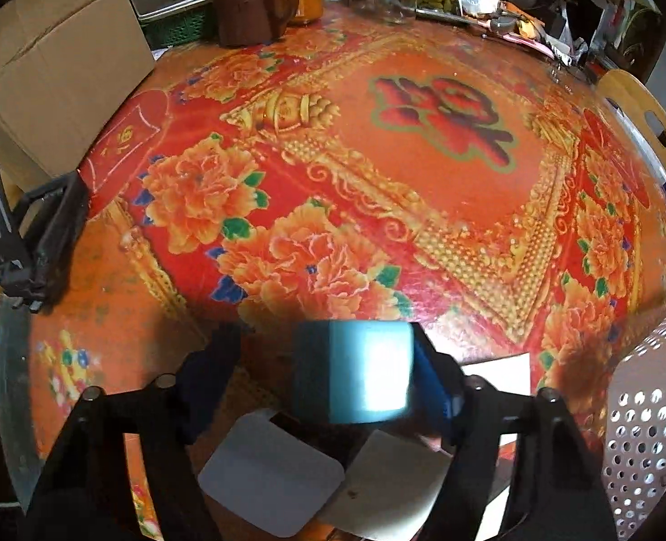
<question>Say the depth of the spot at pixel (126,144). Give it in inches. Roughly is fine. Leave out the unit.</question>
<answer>7</answer>
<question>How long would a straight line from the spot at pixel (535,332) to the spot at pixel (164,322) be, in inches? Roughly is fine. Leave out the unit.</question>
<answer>9</answer>
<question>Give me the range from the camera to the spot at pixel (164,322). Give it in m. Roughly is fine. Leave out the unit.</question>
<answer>0.13</answer>
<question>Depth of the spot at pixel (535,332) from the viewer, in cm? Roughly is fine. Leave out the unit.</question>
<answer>13</answer>
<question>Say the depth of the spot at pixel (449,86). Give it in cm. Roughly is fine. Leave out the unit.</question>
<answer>21</answer>
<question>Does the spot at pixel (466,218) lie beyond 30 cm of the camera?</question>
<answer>no</answer>
